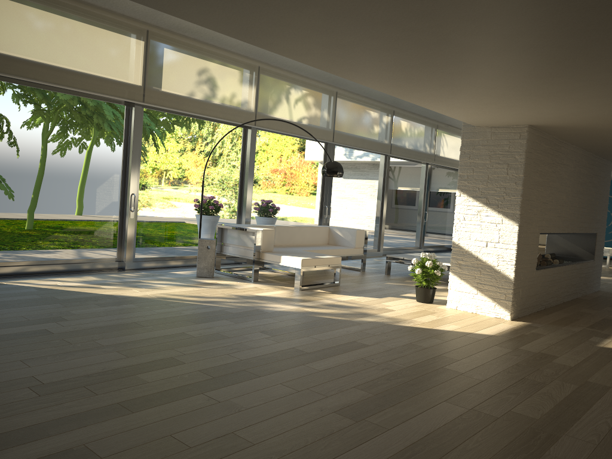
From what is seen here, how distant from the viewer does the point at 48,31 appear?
5596mm

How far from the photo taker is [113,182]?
6551 millimetres

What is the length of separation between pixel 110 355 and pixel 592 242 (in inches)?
275

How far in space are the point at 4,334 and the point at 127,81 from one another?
3.67m

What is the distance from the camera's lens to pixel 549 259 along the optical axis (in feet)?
23.9

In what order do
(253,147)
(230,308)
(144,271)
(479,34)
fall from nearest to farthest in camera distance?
1. (479,34)
2. (230,308)
3. (144,271)
4. (253,147)

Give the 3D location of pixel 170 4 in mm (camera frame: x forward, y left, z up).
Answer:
(2561, 657, 1054)

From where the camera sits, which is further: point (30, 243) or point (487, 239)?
point (30, 243)

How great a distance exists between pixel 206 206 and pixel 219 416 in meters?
5.26

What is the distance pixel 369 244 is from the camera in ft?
34.6

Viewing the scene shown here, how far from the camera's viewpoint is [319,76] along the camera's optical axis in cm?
854

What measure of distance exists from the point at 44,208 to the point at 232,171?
273 cm

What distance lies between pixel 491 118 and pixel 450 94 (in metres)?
1.11

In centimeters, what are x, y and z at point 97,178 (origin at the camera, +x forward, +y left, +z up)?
(639, 252, 53)

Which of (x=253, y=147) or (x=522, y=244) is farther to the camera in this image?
(x=253, y=147)

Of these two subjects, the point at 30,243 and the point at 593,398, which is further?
the point at 30,243

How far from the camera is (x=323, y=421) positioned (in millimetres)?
2565

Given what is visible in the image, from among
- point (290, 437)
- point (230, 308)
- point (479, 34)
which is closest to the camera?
point (290, 437)

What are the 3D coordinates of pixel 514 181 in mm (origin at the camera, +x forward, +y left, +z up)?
(5290, -2079, 412)

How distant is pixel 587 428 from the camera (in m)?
2.71

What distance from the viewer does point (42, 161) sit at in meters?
5.90

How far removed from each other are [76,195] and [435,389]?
4.82m

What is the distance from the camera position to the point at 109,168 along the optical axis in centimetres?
650
